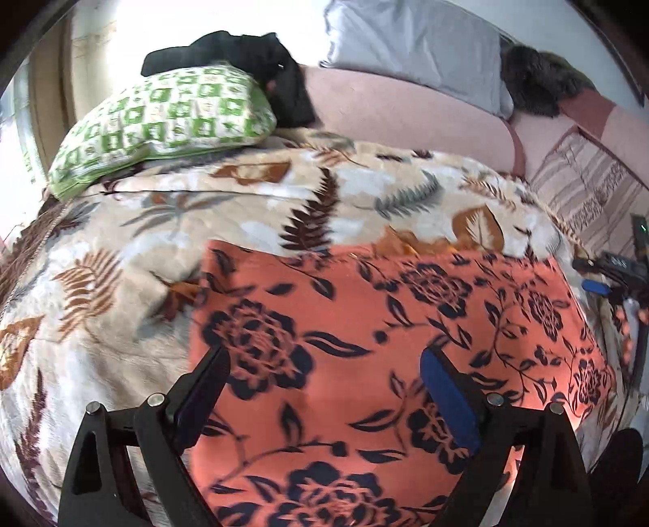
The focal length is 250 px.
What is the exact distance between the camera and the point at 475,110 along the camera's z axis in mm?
497

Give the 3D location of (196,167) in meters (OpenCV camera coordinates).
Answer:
(-0.223, -0.195, 0.366)

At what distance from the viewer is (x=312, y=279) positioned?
0.702 feet

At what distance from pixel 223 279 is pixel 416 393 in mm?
171

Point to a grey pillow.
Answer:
(414, 49)

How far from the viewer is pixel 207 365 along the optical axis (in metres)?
0.087

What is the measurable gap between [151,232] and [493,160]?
793 mm

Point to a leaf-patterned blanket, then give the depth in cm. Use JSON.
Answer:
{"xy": [122, 251], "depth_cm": 23.5}

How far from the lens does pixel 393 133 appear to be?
1.607ft

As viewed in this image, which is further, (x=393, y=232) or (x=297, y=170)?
(x=297, y=170)

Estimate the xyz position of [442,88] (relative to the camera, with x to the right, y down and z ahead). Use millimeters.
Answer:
(340, -542, 492)

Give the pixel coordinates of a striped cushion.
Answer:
[588,191]

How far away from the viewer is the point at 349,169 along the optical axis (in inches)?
16.39

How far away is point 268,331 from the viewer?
17.0cm

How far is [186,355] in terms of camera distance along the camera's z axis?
0.170 meters

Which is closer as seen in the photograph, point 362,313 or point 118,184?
point 362,313

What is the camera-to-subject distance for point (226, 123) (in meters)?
0.340

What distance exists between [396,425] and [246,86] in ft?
1.729

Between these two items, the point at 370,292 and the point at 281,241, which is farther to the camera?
the point at 281,241

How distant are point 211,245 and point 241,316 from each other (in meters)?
0.069

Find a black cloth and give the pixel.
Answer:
(252, 61)
